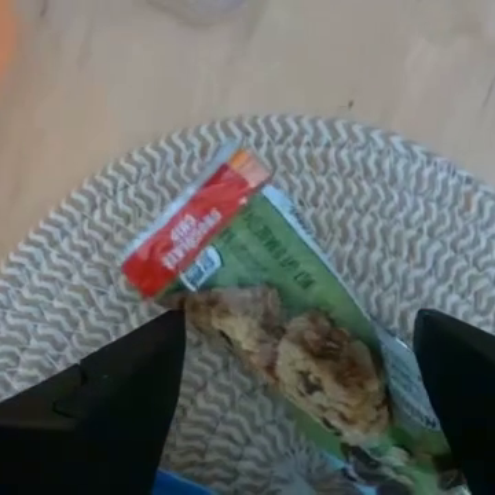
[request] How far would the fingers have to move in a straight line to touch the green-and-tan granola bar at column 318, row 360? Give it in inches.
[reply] Roughly 0.4 in.
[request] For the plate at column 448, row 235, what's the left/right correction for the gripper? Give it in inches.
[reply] Right 2.0 in.
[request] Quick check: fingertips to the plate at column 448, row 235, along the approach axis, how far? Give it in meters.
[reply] Roughly 0.030 m.
